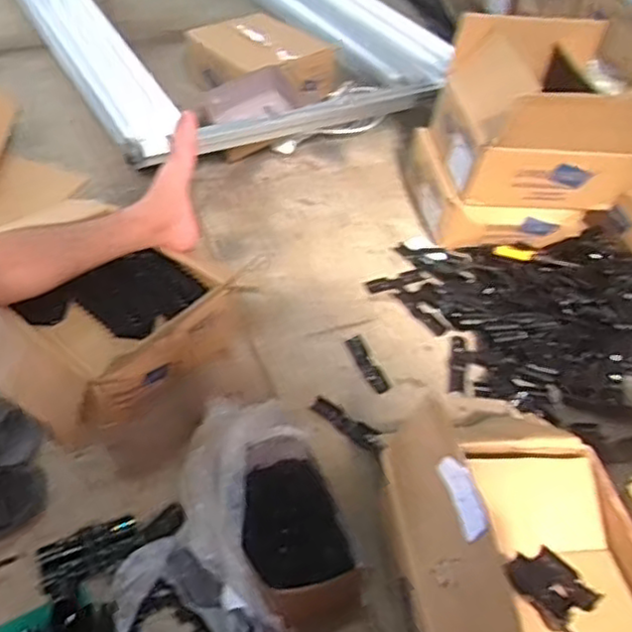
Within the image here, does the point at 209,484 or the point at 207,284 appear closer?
the point at 209,484

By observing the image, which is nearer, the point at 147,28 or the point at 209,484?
the point at 209,484

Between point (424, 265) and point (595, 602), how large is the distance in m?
0.690

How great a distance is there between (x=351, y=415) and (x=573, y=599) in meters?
0.396

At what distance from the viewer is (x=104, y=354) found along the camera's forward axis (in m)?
1.054

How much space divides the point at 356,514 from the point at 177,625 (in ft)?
0.969

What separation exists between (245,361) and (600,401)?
58.5 centimetres

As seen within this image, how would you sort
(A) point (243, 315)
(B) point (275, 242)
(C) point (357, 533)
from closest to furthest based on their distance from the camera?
(C) point (357, 533)
(A) point (243, 315)
(B) point (275, 242)

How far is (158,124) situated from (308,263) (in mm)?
407

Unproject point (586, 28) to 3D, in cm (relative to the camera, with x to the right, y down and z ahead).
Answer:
(49.9, -53.8, 130.1)

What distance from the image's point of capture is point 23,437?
107.7cm

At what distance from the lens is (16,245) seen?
1.074m

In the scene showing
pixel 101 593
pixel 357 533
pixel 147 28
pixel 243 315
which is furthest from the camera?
pixel 147 28

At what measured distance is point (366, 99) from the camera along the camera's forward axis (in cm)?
162.8

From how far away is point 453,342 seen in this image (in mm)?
1259

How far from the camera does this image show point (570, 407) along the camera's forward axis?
1.191 m

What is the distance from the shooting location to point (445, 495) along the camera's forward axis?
0.801m

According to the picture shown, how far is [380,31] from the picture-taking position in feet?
5.831

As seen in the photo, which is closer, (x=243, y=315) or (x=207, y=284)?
(x=207, y=284)

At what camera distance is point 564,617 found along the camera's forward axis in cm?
86.1

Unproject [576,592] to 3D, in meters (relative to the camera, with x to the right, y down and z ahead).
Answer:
(0.306, 0.325, 0.883)

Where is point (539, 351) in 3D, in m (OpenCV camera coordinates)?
(0.373, 0.056, 1.220)

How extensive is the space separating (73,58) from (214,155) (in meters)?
0.438
